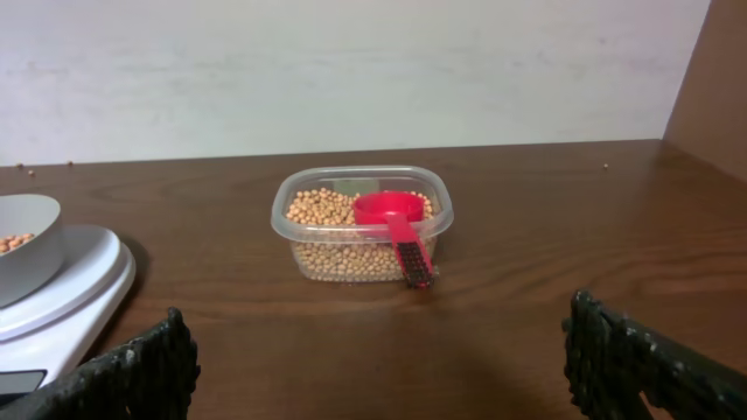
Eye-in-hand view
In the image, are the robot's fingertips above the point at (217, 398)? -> yes
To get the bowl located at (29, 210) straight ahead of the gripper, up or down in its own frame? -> down
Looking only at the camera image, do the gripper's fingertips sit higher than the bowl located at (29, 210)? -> no
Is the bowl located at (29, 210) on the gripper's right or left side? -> left
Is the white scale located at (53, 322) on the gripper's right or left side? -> left
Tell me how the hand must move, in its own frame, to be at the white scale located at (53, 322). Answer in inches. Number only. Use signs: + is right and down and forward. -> [-9.6, 5.0, 5.9]
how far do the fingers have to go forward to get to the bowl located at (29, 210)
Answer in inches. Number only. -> 9.1
